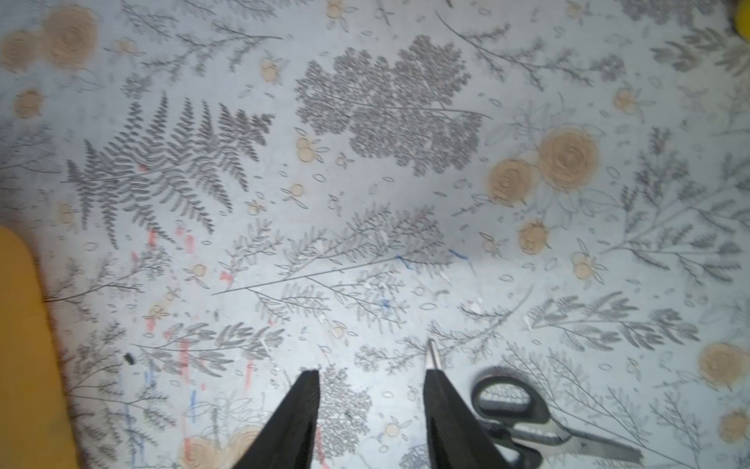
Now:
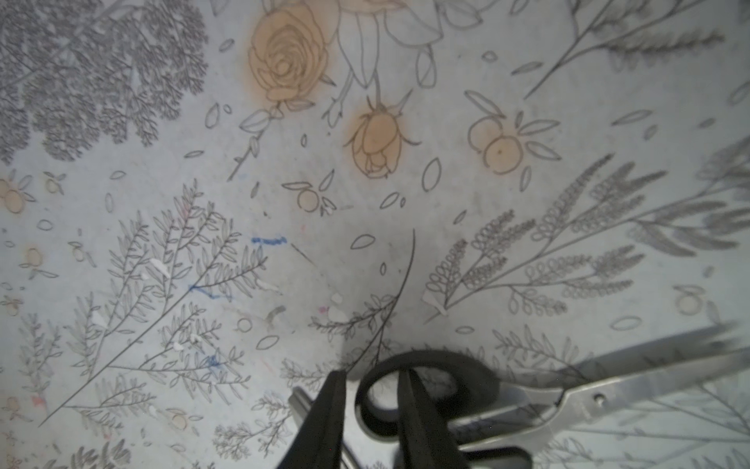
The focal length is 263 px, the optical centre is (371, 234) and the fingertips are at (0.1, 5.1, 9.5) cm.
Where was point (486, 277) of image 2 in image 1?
[556, 320]
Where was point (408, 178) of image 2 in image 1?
[540, 260]
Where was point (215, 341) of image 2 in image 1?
[395, 292]
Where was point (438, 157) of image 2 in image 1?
[557, 258]
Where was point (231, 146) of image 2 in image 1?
[462, 201]
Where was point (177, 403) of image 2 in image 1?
[344, 320]
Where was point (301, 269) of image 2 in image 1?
[468, 276]
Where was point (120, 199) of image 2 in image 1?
[381, 191]
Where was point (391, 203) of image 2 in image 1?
[527, 267]
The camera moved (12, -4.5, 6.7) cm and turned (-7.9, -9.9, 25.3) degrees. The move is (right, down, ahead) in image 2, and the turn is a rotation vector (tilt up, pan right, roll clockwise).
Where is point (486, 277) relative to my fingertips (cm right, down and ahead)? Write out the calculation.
Match in image 1: (556, 320)
Lens distortion: small
Corrected for the turn = (556, 320) rotated by (7.9, 9.9, -25.3) degrees = (645, 184)
Disparity in x = 645 - 486 = 159 px
Pixels from centre = 645 - 371 = 274 px
Depth = (focal length * move right - pixels from centre * move ahead) / disparity = (263 * 12 - 274 * 6.7) / 159 = (3156 - 1835.8) / 159 = 1320.2 / 159 = 8.3 cm
Right of the camera = (x - centre x) * depth / focal length = (486 - 371) * 8.3 / 263 = 3.6 cm
Down from the camera = (y - centre y) * depth / focal length = (277 - 234) * 8.3 / 263 = 1.4 cm
Offset = (right, down, depth) - fingertips = (3.6, 1.4, 8.3) - (0.1, 5.1, 9.5) = (3.5, -3.7, -1.2) cm
Between the fingers? no
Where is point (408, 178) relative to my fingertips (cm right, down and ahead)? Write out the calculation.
Match in image 1: (540, 260)
Lens distortion: small
Corrected for the turn = (540, 260) rotated by (7.9, 9.9, -25.3) degrees = (601, 128)
Disparity in x = 601 - 408 = 193 px
Pixels from centre = 601 - 371 = 230 px
Depth = (focal length * move right - pixels from centre * move ahead) / disparity = (263 * 12 - 230 * 6.7) / 193 = (3156 - 1541) / 193 = 1615 / 193 = 8.4 cm
Right of the camera = (x - centre x) * depth / focal length = (408 - 371) * 8.4 / 263 = 1.2 cm
Down from the camera = (y - centre y) * depth / focal length = (178 - 234) * 8.4 / 263 = -1.8 cm
Offset = (right, down, depth) - fingertips = (1.2, -1.8, 8.4) - (0.1, 5.1, 9.5) = (1.1, -6.9, -1.1) cm
Between the fingers? no
